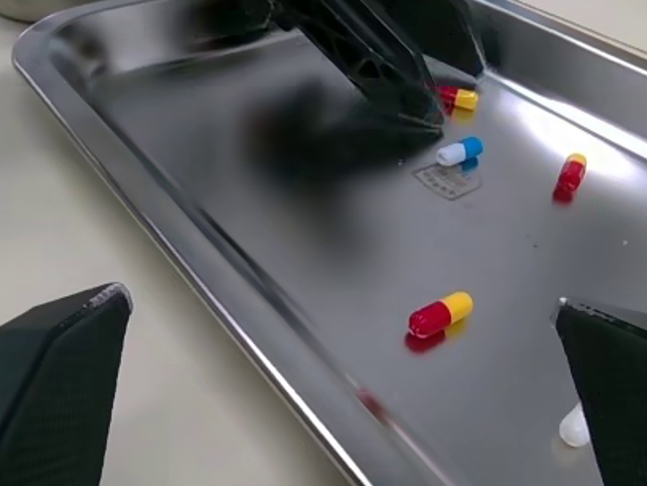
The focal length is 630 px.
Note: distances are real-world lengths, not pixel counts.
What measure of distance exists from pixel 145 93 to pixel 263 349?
0.162 metres

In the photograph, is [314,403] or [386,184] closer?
[314,403]

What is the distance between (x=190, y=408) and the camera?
0.485 ft

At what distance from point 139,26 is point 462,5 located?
14.0cm

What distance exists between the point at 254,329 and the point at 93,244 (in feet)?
0.259

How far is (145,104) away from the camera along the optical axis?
0.249 metres

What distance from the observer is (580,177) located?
225mm

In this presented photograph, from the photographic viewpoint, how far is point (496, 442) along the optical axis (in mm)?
146

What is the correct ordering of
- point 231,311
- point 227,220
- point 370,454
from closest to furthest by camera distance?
1. point 370,454
2. point 231,311
3. point 227,220

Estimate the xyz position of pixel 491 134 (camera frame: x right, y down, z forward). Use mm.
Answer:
(67, -43, 253)

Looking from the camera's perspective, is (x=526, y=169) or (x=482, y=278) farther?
(x=526, y=169)

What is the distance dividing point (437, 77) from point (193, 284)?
7.11 inches

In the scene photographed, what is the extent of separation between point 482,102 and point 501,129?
0.022m

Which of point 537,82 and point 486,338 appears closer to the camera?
point 486,338

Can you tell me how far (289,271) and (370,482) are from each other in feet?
0.277

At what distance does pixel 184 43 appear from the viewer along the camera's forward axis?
0.279 meters

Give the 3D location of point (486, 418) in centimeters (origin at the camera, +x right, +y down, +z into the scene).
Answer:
(4.0, 4.3, 15.1)

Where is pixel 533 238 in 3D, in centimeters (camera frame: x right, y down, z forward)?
(6.8, -0.1, 20.6)

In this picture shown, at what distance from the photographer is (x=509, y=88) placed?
28.3cm

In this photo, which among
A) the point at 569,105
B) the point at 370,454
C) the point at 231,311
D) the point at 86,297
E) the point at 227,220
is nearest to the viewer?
the point at 86,297

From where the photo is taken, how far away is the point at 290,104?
0.259 m

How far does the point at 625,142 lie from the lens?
0.253 meters

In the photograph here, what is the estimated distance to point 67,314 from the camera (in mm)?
79
